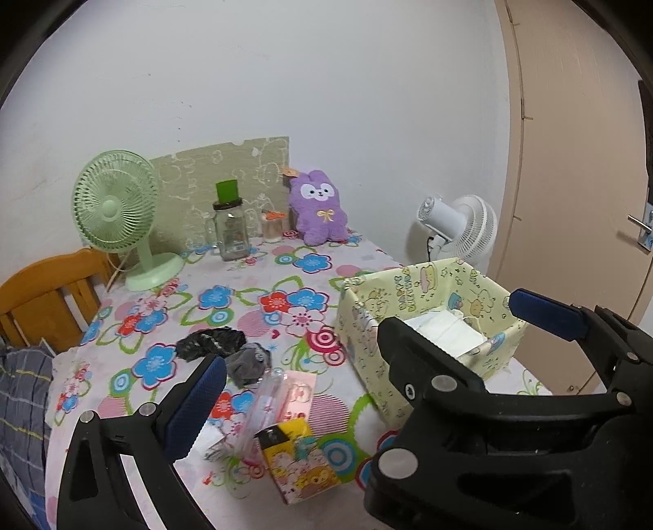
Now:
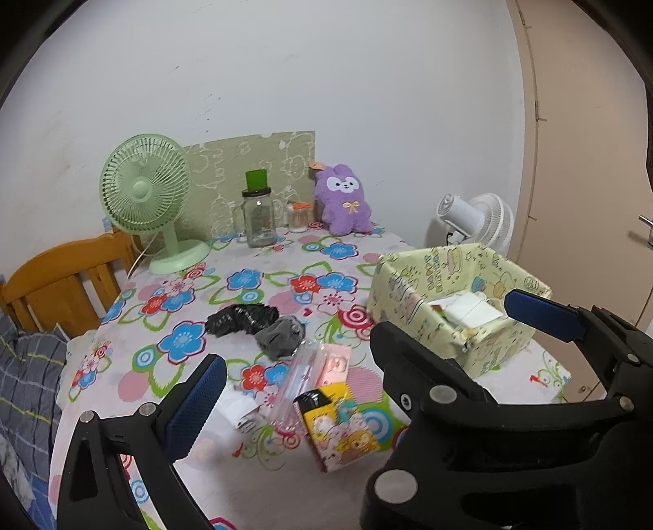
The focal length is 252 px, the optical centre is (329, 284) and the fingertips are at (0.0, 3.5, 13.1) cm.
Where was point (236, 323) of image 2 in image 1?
[203, 349]
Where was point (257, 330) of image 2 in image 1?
[224, 356]
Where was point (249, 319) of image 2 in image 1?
[215, 345]
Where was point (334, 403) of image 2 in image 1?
[292, 441]
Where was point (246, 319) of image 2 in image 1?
[213, 344]
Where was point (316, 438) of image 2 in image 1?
[275, 473]
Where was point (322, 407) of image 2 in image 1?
[281, 443]
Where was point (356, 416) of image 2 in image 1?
[315, 453]
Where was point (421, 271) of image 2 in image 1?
[391, 292]
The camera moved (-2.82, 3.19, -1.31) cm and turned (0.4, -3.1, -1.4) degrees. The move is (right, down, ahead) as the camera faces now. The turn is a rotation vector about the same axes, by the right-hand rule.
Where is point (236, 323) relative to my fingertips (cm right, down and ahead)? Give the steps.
Same point in image 1: (203, 349)
Lens distortion: too large to triangulate
Estimated depth ≈ 32.3 cm
Right of the camera ≈ -12.6 cm
Down from the camera ≈ 5.2 cm
Offset = (right, down, depth) - fingertips = (-12.6, 5.2, 32.3) - (0.0, 3.5, 13.1) = (-12.6, 1.7, 19.2) cm
If I closed now, would that point be between the fingertips? no
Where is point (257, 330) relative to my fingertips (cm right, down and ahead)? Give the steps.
Same point in image 1: (224, 356)
Lens distortion: too large to triangulate
Estimated depth ≈ 31.6 cm
Right of the camera ≈ -9.4 cm
Down from the camera ≈ 6.0 cm
Offset = (right, down, depth) - fingertips = (-9.4, 6.0, 31.6) - (0.0, 3.5, 13.1) = (-9.4, 2.5, 18.5) cm
If I closed now, would that point be between the fingertips? no
